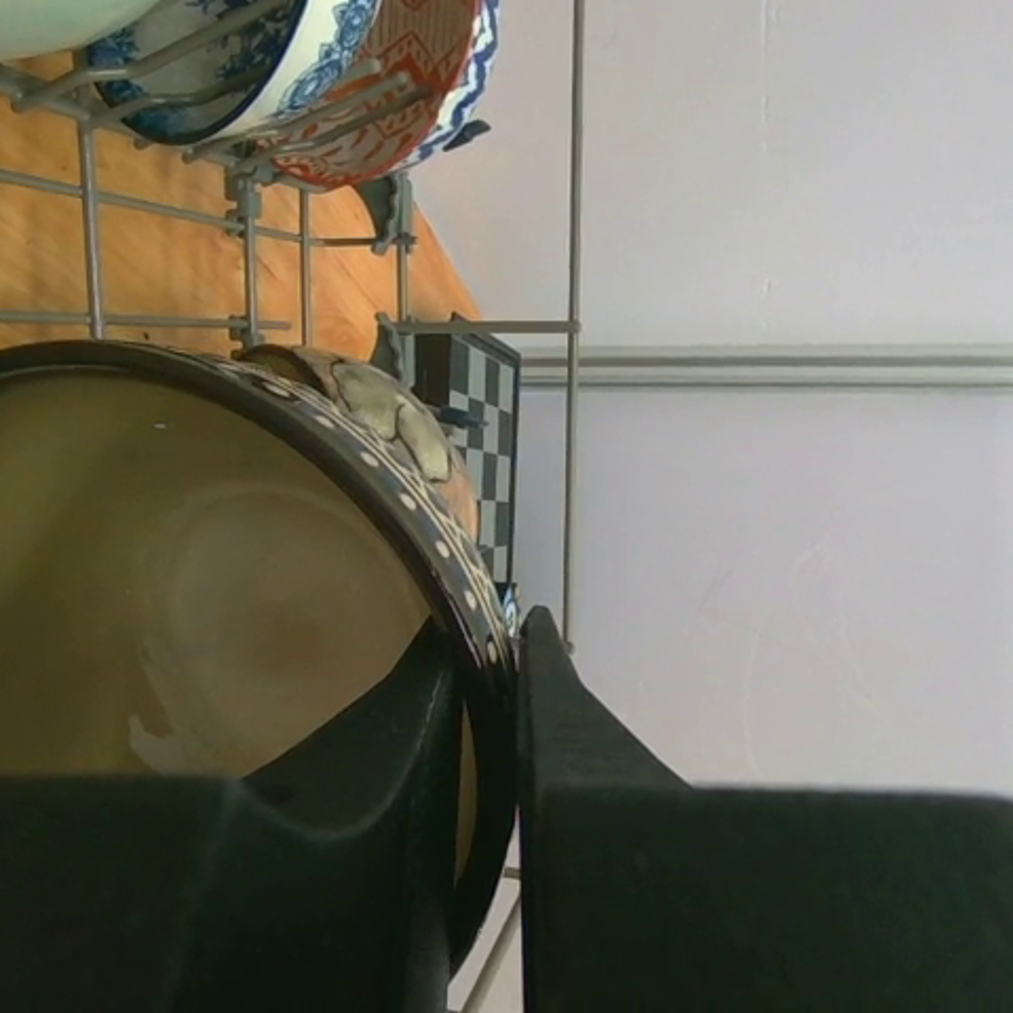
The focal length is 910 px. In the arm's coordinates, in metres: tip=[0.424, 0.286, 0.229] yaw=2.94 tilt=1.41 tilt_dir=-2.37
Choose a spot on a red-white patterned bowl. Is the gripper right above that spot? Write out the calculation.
Red-white patterned bowl: at (435, 62)
Going straight down, the gripper lands at: (324, 617)
Error right in the image ≈ 0.124 m
Error up in the image ≈ 0.177 m
Image right, in the arm's axes = (cos(yaw), sin(yaw)) = (cos(2.94), sin(2.94)) = (-0.980, 0.200)
Image up, in the arm's axes = (-sin(yaw), cos(yaw)) = (-0.200, -0.980)
Move = error right · image right + error up · image up = 0.124 · (-0.980, 0.200) + 0.177 · (-0.200, -0.980) = (-0.157, -0.149) m
Target = tip + move = (0.424, 0.286) + (-0.157, -0.149) = (0.267, 0.137) m
Distance to move = √((-0.157)² + (-0.149)²) = 0.216 m
Lined up (within 0.02 m)? 0.216 ≥ 0.02, so no
